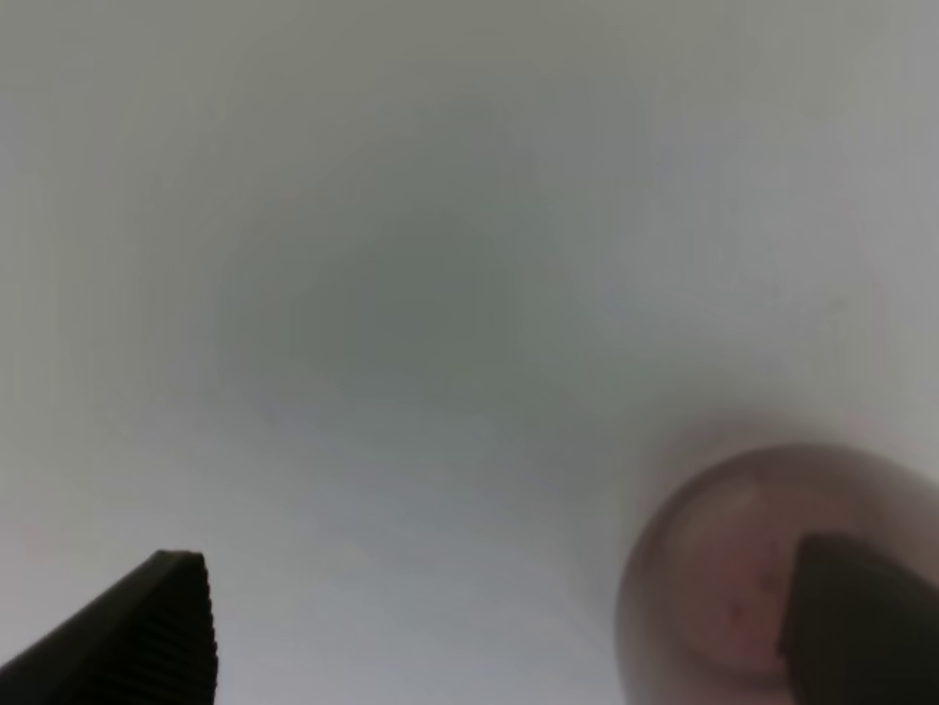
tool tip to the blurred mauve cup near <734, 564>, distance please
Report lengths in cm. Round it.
6 cm
